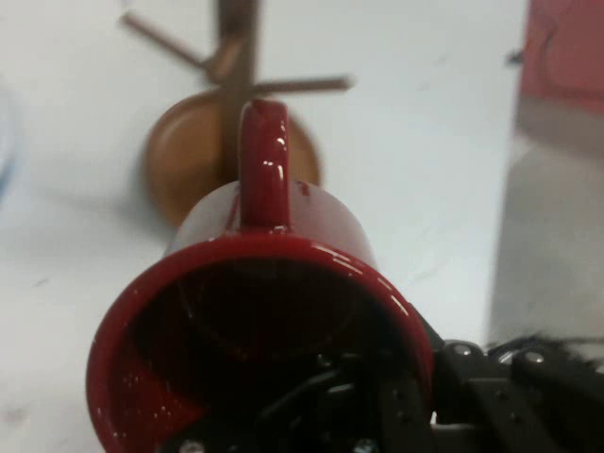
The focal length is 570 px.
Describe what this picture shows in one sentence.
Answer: A robot gripper holds a mug with a red inside and handle and a pale outside, next to a wooden stand with a round base and pegs on a white surface.
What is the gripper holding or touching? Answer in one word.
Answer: Mug
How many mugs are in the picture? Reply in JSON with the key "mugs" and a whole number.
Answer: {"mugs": 1}
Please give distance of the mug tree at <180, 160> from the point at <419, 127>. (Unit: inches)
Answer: 8.5 inches
